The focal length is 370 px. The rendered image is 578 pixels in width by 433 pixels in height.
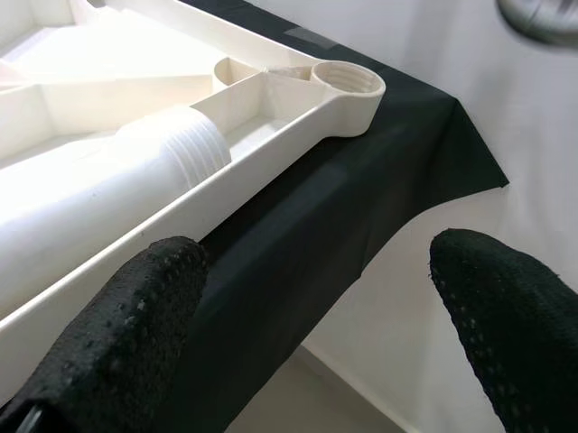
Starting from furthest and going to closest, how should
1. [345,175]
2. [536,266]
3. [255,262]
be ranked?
1. [345,175]
2. [255,262]
3. [536,266]

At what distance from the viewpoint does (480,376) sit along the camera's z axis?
3.05 inches

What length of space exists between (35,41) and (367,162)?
27.8cm

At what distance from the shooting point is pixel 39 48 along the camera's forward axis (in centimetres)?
28.7

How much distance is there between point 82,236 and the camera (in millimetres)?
138

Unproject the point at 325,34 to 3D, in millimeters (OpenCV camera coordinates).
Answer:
(41, -207, 421)

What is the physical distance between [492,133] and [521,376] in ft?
1.169

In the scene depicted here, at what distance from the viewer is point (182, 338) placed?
0.084 metres

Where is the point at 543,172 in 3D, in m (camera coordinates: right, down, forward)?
(0.247, -0.042, 0.356)

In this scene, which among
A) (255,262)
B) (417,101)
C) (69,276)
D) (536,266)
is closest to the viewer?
(536,266)

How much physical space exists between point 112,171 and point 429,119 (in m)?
0.276

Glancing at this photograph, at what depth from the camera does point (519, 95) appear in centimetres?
33.6

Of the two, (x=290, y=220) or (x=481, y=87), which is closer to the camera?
(x=290, y=220)

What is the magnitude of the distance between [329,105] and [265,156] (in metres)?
0.073

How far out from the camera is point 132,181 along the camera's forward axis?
0.498 ft

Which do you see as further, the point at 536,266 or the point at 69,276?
the point at 69,276

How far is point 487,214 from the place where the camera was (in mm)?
406

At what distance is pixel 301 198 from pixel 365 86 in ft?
0.347

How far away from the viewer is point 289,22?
0.436 meters

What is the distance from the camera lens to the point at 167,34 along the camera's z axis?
0.325 m

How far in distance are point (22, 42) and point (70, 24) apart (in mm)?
48

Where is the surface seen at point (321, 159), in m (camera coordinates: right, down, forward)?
(0.022, -0.039, 0.258)
